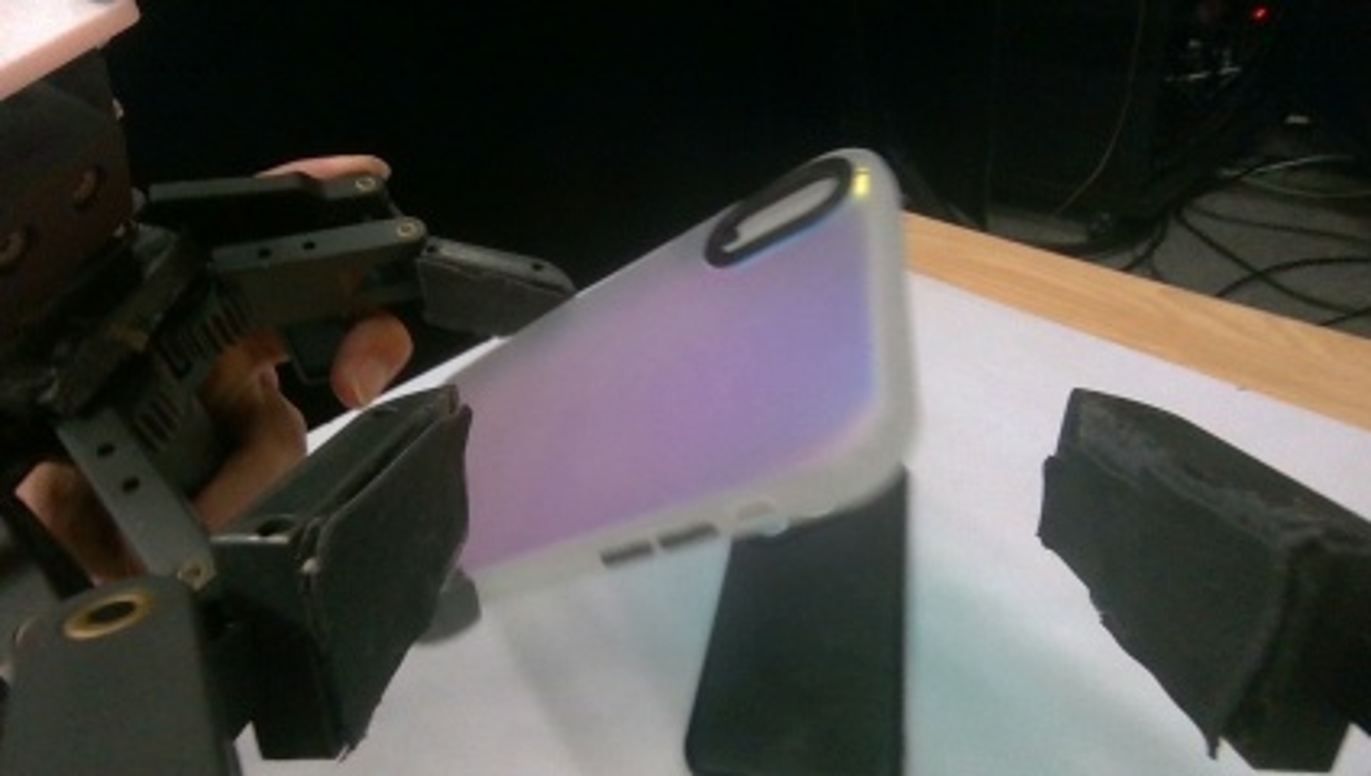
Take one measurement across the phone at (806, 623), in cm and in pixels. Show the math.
Actual size ≈ 7.6 cm
Edges: (711, 622), (902, 625)
Size in pixels = √((902 - 711)² + (625 - 622)²) = 191 px
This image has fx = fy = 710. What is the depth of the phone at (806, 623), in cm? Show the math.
Depth = focal length × actual size / size in pixels = 710 × 7.6 / 191 = 28.3 cm
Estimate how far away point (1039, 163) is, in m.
1.431
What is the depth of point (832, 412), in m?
0.091
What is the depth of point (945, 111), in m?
1.417
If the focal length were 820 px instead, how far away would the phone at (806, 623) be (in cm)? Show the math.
Depth = focal length × actual size / size in pixels = 820 × 7.6 / 191 = 32.6 cm
